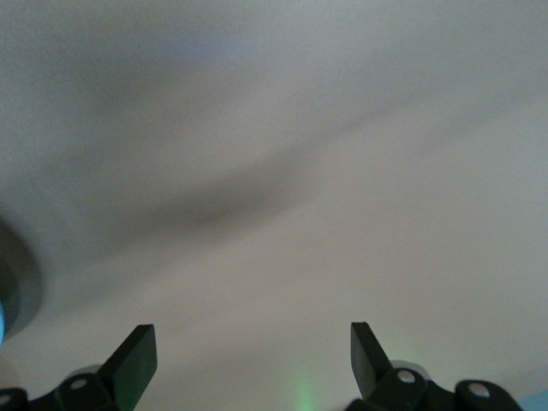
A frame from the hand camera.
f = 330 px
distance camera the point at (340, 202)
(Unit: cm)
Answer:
26.9 cm
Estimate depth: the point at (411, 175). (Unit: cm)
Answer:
26.7 cm
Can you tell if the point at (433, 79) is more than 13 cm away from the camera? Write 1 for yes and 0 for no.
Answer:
1
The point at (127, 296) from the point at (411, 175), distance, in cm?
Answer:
25.9 cm
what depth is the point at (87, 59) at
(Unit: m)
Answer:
0.175 m
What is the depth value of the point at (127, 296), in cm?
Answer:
28.2 cm
